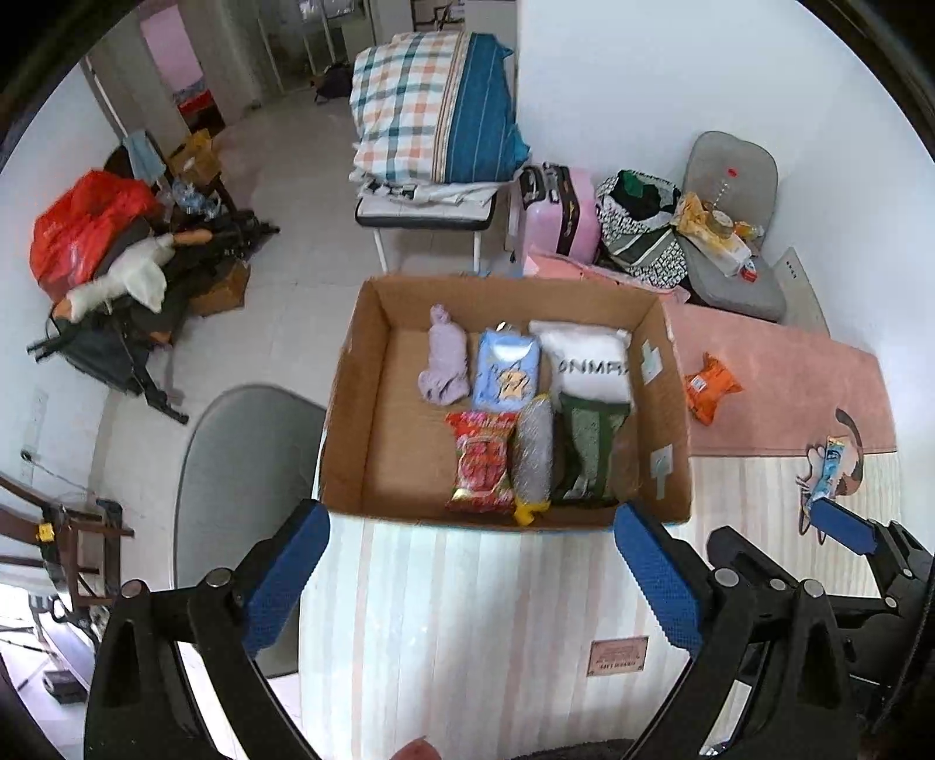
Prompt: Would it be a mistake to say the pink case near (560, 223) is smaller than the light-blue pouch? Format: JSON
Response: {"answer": "yes"}

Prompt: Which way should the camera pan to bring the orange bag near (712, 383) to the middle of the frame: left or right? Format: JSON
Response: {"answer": "right"}

